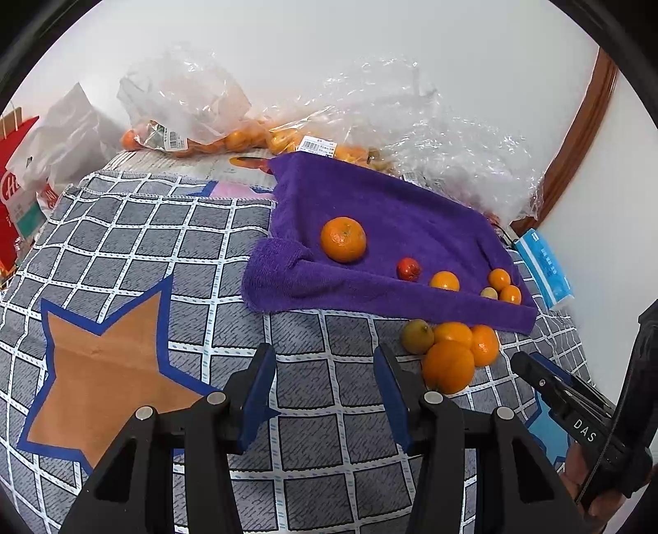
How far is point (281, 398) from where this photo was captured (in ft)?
0.46

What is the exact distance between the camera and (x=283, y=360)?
159mm

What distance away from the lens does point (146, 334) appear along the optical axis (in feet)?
0.44

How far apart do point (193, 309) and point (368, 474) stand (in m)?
0.16

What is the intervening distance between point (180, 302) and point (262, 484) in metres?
0.13

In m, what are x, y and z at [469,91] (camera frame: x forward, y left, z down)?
(0.332, -0.291, -0.390)

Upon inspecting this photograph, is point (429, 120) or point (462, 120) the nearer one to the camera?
point (462, 120)

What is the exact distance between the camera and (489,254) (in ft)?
1.09

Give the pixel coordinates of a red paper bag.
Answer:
(17, 181)

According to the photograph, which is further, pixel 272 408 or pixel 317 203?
pixel 317 203

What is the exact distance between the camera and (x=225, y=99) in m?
0.23

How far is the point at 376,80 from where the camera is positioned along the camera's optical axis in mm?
281

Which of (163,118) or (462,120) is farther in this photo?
(462,120)

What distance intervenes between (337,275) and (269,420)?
0.344 ft

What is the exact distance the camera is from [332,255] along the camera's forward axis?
21.7cm

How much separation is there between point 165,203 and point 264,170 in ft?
0.47

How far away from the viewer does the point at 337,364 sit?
16.8cm

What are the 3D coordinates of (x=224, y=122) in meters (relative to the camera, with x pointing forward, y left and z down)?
(0.248, 0.124, -0.203)
